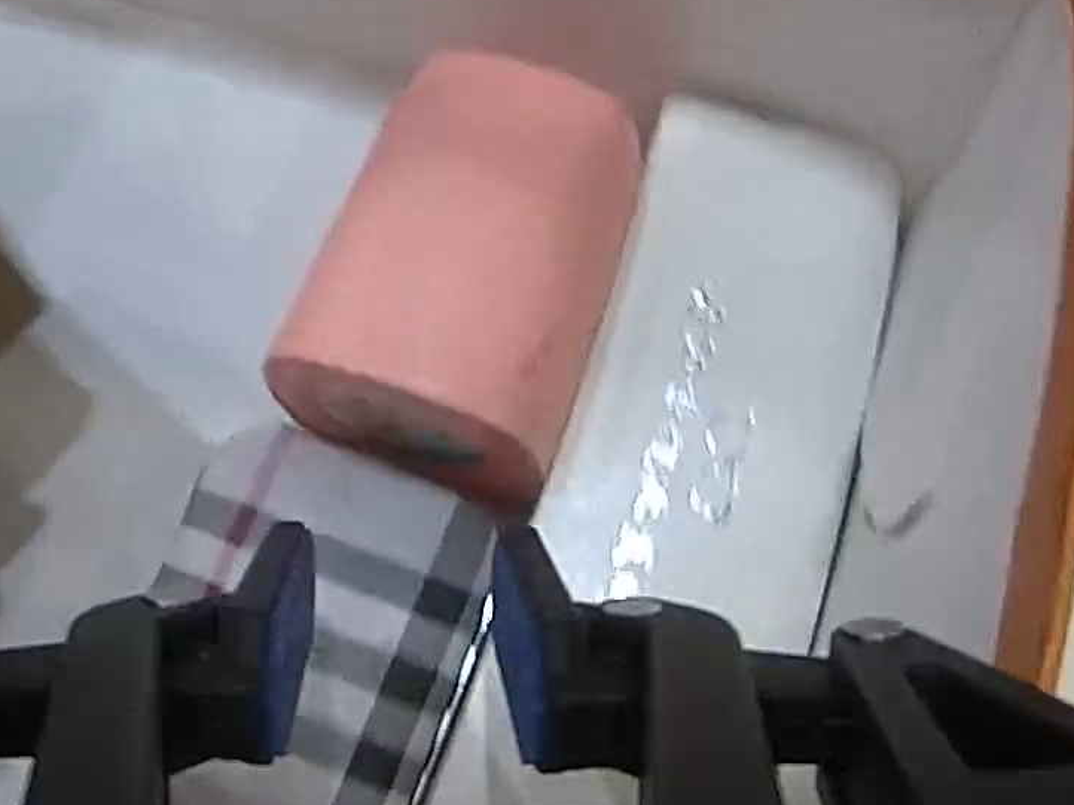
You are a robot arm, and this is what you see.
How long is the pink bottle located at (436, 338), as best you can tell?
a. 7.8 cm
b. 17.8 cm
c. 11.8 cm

a

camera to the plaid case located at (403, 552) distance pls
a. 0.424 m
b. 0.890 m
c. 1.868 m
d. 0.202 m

d

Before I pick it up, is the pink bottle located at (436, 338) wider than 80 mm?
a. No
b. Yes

a

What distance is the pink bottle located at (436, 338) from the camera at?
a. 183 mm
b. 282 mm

a

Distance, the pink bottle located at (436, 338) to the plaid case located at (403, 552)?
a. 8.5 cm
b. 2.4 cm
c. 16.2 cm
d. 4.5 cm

d

